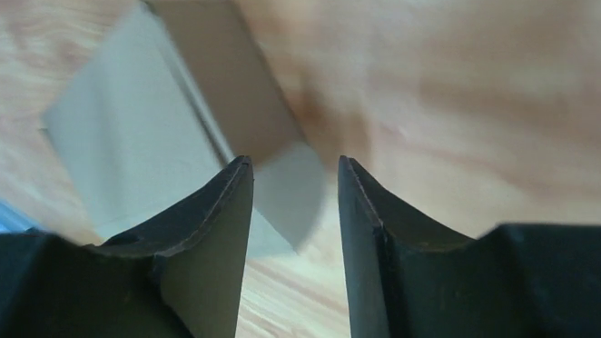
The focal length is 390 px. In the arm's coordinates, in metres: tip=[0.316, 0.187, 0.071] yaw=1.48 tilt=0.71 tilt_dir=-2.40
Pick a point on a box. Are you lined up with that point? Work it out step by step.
Box: at (172, 106)
Where the gripper would land if lowered straight down: (347, 113)
Gap right in the image ≈ -0.063 m
Gap up in the image ≈ 0.009 m
Image right, in the arm's axes = (cos(yaw), sin(yaw)) = (cos(1.48), sin(1.48)) = (0.091, 0.996)
Image up, in the arm's axes = (-sin(yaw), cos(yaw)) = (-0.996, 0.091)
Move = gap right * image right + gap up * image up = -0.063 * (0.091, 0.996) + 0.009 * (-0.996, 0.091) = (-0.015, -0.062) m
Goal = tip + move = (0.316, 0.187) + (-0.015, -0.062) = (0.301, 0.125) m
Length of the move = sqrt((-0.015)^2 + (-0.062)^2) = 0.064 m
Lined up (within 0.02 m)? 0.064 >= 0.02, so no
